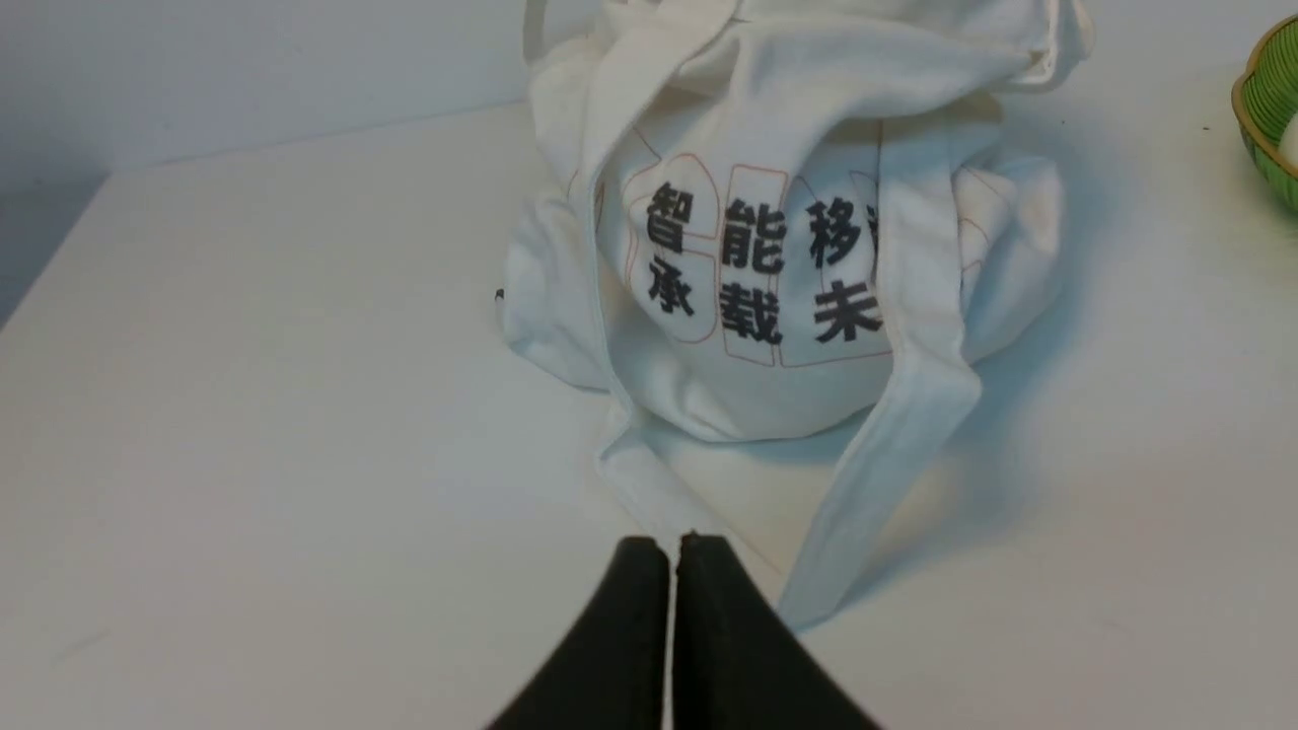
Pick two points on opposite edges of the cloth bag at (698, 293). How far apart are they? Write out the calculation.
Actual span ≈ 18.7 cm
Endpoints: (506, 277), (1030, 321)
Span in the image = √((1030 − 506)² + (321 − 277)²) = 526 px
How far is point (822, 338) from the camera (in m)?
0.261
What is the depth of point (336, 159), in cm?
52.3
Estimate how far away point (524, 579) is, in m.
0.296
